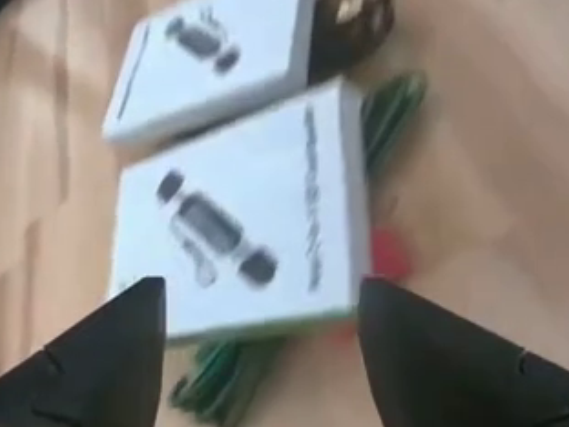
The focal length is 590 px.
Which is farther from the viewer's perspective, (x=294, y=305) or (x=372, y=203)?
(x=372, y=203)

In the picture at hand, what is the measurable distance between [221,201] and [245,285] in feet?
0.12

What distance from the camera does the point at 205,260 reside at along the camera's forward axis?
227 mm

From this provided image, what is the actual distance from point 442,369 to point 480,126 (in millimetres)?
184

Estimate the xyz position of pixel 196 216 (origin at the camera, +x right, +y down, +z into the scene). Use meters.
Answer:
(-0.036, 0.001, 0.238)

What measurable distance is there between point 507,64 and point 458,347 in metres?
0.20

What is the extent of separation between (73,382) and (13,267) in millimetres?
359

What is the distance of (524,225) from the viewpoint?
219mm

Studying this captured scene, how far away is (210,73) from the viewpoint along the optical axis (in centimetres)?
28.5

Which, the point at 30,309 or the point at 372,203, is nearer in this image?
the point at 372,203

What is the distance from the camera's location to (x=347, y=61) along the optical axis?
0.935ft

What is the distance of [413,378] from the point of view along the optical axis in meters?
0.09

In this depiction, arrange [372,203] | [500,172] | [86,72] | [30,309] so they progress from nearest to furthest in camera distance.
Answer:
[500,172]
[372,203]
[30,309]
[86,72]

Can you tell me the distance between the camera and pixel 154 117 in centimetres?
29.3

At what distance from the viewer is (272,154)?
228mm

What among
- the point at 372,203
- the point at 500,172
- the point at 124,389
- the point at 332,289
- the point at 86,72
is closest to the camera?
the point at 124,389

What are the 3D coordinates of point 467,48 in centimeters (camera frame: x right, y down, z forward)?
(7.8, -7.2, 26.7)

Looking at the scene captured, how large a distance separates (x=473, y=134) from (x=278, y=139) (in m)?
0.08

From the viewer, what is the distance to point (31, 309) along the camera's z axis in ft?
1.15

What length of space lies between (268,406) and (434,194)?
106 millimetres

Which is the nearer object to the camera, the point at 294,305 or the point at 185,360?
the point at 294,305

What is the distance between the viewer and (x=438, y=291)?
0.22 metres

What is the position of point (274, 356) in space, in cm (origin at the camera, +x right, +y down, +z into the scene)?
(-0.5, 5.9, 24.6)
